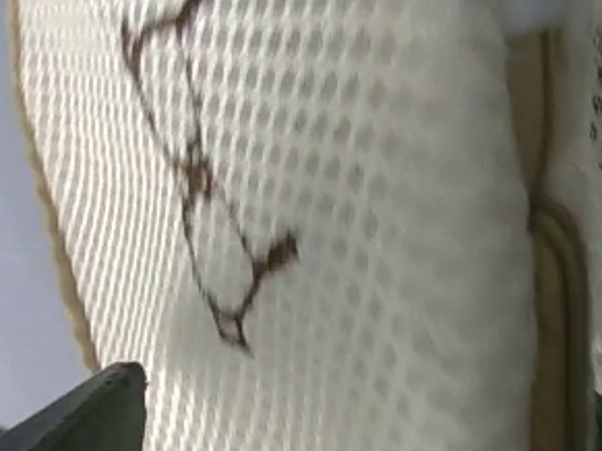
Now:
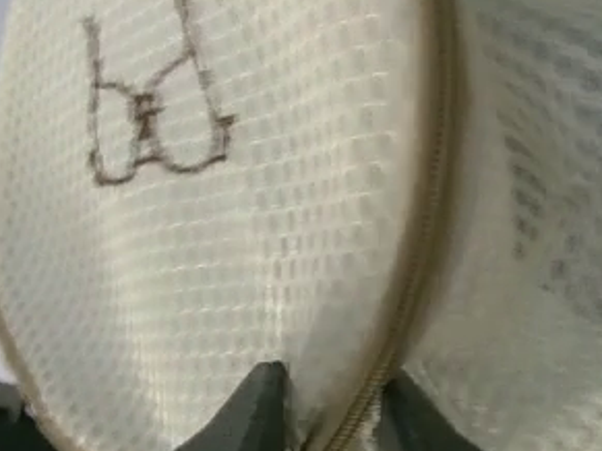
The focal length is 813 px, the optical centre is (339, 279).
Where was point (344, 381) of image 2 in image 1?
moved
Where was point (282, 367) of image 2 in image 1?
moved
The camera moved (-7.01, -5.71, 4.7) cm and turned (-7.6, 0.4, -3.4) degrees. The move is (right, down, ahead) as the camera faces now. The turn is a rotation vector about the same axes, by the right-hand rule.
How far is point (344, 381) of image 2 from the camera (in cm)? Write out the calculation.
In image 1: it moved, so can't triangulate
Depth ≈ 13.1 cm
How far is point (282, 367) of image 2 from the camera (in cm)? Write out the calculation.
In image 1: it moved, so can't triangulate
Depth ≈ 14.5 cm
